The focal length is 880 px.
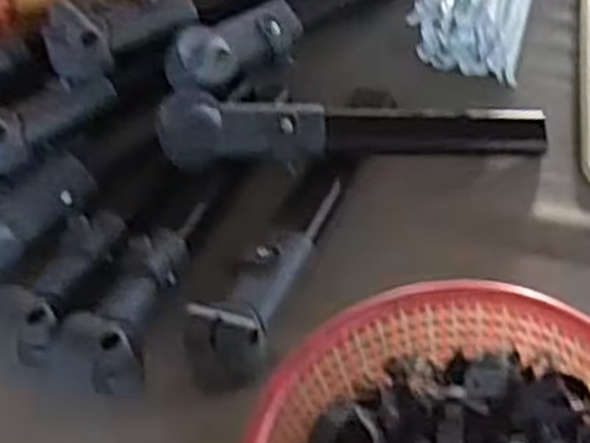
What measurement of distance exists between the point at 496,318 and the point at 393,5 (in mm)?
557

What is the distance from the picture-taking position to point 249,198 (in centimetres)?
89.2

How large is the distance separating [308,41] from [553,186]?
38.5 cm

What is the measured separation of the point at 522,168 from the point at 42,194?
487 millimetres

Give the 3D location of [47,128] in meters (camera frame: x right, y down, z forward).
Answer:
(-0.257, -0.097, 0.977)

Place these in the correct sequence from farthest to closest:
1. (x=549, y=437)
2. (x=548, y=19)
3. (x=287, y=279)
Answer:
(x=548, y=19), (x=287, y=279), (x=549, y=437)

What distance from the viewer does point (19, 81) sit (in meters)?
1.060

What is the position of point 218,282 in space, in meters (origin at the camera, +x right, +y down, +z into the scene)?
(-0.071, 0.058, 0.845)

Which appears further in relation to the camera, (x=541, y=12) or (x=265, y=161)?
(x=541, y=12)

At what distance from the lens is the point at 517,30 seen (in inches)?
39.12

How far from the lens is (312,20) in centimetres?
112.7

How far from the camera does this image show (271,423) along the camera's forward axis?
646 millimetres

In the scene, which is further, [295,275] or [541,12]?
[541,12]

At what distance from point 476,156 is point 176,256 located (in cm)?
32.2

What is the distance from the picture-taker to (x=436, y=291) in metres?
0.707

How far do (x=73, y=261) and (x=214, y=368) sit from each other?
17.3 cm

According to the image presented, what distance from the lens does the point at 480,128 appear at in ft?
2.995

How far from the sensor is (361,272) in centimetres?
84.3

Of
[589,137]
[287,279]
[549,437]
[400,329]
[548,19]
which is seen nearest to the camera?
[549,437]

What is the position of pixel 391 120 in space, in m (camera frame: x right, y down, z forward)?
(0.100, -0.104, 0.910)

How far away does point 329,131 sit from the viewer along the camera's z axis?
90.1 centimetres

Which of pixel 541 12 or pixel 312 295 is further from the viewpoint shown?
pixel 541 12

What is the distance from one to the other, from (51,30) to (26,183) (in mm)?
177
